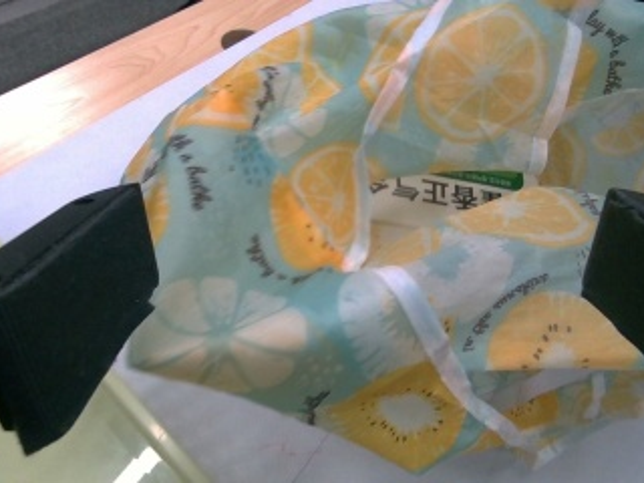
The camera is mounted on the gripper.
- the point at (166, 99) camera distance: 1.3 feet
- distance camera to the point at (71, 59): 4.1 feet
- the point at (9, 25) observed depth: 4.2 feet
- lens-to-point at (190, 41) distance: 1.5 feet
- measured depth of the point at (9, 61): 4.0 feet
